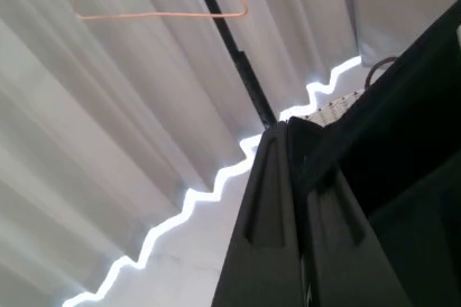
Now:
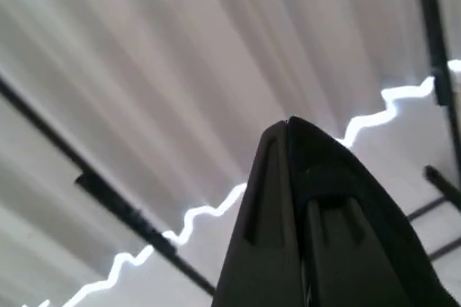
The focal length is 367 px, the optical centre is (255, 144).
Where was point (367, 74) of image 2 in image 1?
[222, 130]
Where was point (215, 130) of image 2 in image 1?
[81, 211]
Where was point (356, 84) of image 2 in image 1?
[215, 141]
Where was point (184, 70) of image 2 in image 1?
[34, 156]
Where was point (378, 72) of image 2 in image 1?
[231, 126]
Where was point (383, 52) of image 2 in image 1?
[232, 109]
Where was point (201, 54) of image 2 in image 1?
[51, 138]
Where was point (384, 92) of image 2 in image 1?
[241, 143]
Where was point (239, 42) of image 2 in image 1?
[92, 120]
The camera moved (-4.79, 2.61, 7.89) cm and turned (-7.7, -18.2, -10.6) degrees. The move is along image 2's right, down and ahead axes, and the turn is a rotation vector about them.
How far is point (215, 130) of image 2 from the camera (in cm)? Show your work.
Same point in image 1: (81, 211)
Lens distortion: small
With the camera's turn undone = (81, 211) rotated by (7.7, 18.2, 10.6) degrees = (206, 138)
Shift in x = 206 - 215 = -9 px, too small to triangulate
Depth ~ 131.6 cm
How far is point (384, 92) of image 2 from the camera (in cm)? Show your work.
Same point in image 1: (241, 143)
Lens distortion: small
With the camera's turn undone = (241, 143) rotated by (7.7, 18.2, 10.6) degrees = (366, 101)
Shift in x = 366 - 384 = -18 px
Pixels from centre = 366 - 255 = 111 px
Depth = (focal length * move right - pixels from centre * move ahead) / shift = (367 * (-4.79) - 111 * 7.89) / (-18) = (-1757.93 - 875.79) / (-18) = -2633.72 / (-18) = 146.3 cm
